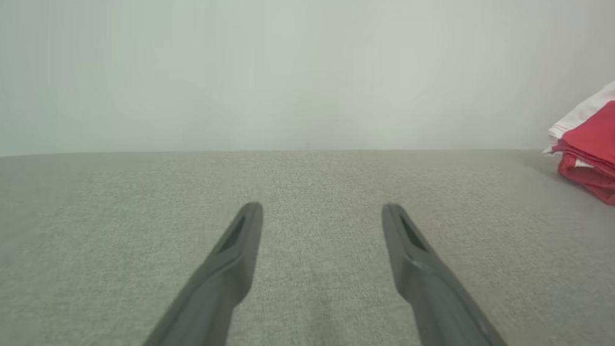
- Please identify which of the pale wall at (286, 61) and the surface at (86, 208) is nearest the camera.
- the surface at (86, 208)
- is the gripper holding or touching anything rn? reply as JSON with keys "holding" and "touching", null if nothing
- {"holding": null, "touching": null}
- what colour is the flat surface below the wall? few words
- Mottled grey
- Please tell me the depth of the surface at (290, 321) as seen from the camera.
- around 15 centimetres
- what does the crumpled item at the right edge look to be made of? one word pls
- Fabric
